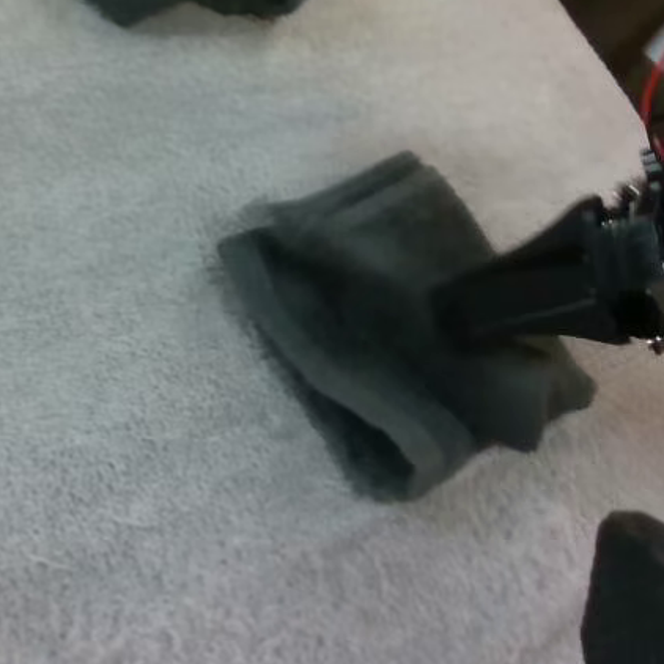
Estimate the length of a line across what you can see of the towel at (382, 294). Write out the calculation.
Real size ≈ 13.9 cm
Endpoints: (317, 195), (485, 448)
Size in pixels = √((485 - 317)² + (448 - 195)²) = 304 px
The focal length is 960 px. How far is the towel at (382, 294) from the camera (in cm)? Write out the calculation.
Depth = focal length × real size / size in pixels = 960 × 13.9 / 304 = 43.9 cm
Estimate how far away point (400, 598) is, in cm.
38.7
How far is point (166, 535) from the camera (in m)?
0.35
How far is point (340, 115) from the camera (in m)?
0.49
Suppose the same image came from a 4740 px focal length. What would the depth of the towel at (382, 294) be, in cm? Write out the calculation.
Depth = focal length × real size / size in pixels = 4740 × 13.9 / 304 = 216.7 cm
